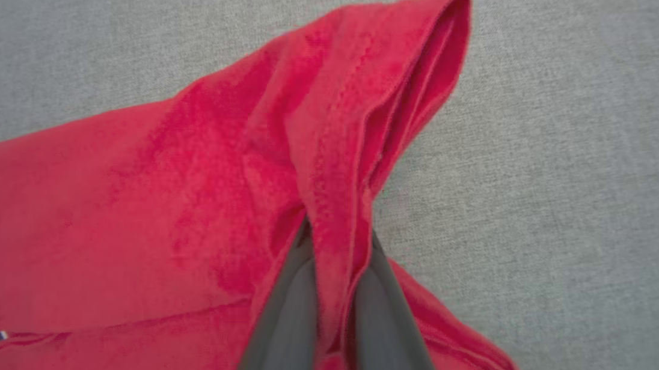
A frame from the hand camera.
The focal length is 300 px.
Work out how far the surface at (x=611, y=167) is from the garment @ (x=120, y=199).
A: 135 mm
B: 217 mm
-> B
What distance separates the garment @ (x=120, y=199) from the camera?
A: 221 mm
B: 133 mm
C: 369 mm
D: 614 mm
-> B
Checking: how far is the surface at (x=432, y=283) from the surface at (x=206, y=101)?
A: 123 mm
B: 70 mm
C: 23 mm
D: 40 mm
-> A
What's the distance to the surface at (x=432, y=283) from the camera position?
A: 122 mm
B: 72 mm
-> A
